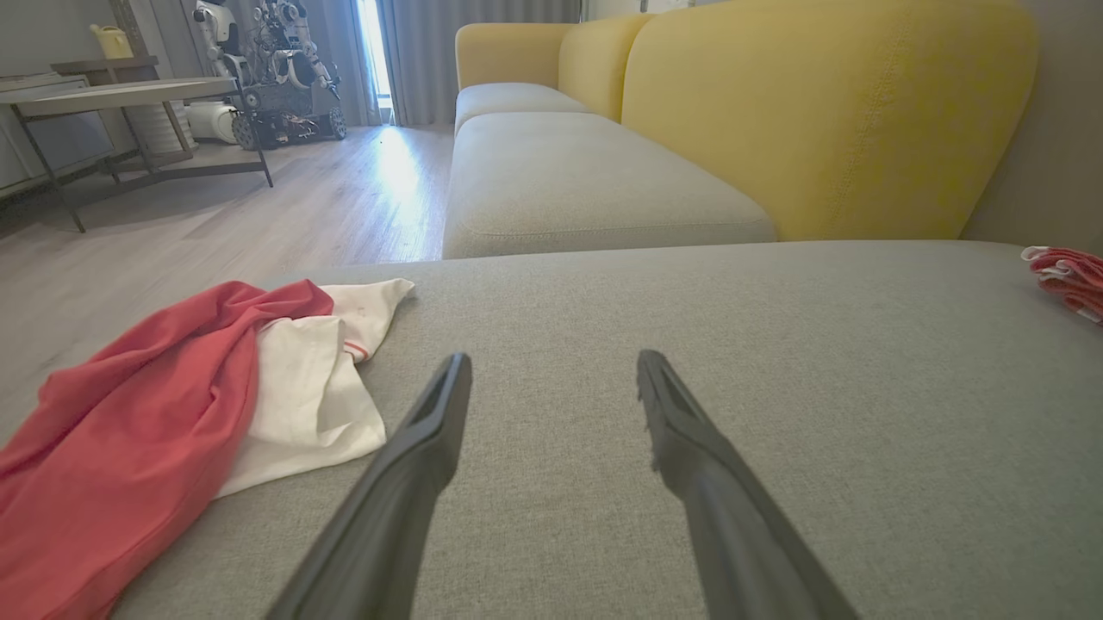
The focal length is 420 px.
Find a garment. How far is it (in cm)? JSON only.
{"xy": [315, 429], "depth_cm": 22.9}
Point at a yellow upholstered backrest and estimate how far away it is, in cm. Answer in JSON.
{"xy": [840, 102], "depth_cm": 61.6}
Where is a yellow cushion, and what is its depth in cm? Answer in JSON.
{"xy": [599, 40], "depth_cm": 173.5}
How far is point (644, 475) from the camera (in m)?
0.231
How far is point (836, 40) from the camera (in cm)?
62.1
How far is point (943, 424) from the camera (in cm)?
25.8
